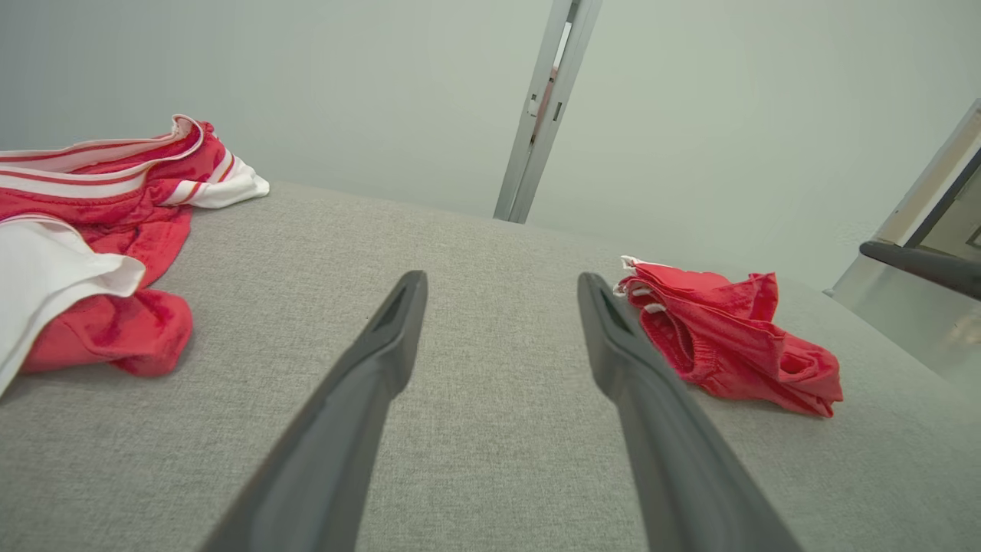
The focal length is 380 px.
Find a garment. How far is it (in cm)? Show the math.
Pixel: (733, 355)
Edge pixels: (719, 395), (741, 282)
Span in the image = sqrt((741 - 719)^2 + (395 - 282)^2) = 115 px
True span: about 9.2 cm
Depth = focal length * true span / span in the image = 380 * 9.2 / 115 = 30.4 cm
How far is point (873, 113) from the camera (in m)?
0.79
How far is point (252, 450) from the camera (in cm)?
18.0
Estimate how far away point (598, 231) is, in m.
0.87
